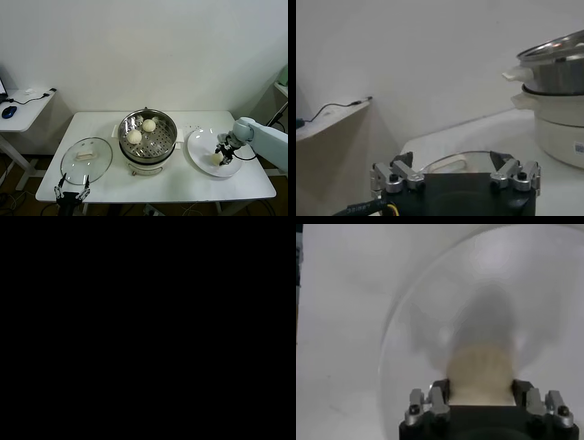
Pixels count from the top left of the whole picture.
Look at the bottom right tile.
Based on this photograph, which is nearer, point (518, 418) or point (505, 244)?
point (518, 418)

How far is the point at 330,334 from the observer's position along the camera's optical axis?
258 mm

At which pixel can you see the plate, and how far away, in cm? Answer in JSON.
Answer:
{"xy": [578, 307], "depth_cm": 22.9}

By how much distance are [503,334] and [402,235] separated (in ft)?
0.504

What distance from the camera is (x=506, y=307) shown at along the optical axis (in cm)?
23.6

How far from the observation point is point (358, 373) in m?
0.257

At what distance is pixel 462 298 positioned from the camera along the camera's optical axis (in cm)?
23.5

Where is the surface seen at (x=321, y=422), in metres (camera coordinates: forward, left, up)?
(0.261, 0.126, -0.098)

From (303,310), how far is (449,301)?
0.511 ft

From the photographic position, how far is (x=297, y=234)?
75.4 cm

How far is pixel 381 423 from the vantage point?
241 mm

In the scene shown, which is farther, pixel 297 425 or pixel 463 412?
pixel 297 425

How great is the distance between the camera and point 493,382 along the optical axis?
8.76 inches

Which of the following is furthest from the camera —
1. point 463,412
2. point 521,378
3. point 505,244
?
point 521,378

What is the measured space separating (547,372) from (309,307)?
0.879 ft

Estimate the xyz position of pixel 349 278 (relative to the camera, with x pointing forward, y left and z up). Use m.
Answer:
(0.255, 0.096, 0.057)

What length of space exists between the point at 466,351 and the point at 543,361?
0.088m

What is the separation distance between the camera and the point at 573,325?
23.2cm
